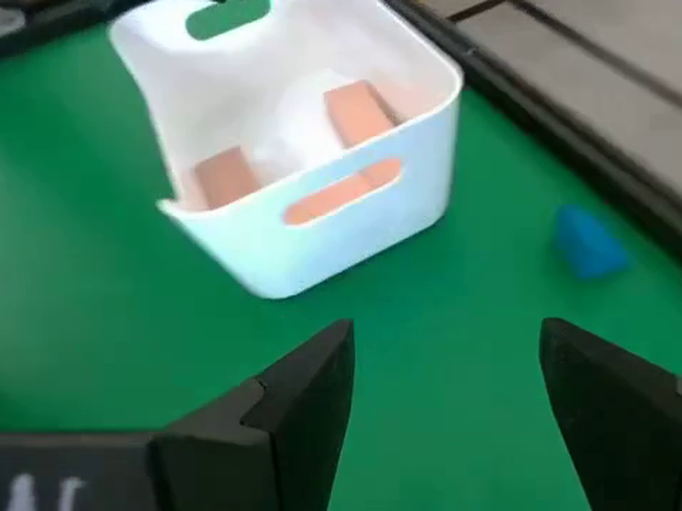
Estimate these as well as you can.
**Reading the camera's view from left to right, is the gripper reached after the blue block @ (593, 253)?**
no

**Is the blue block @ (593, 253) lost if only the right half of the frame is kept?**
no

**Would the white bin @ (218, 83) sit on the right once the photo is rotated through 180 degrees?**
yes

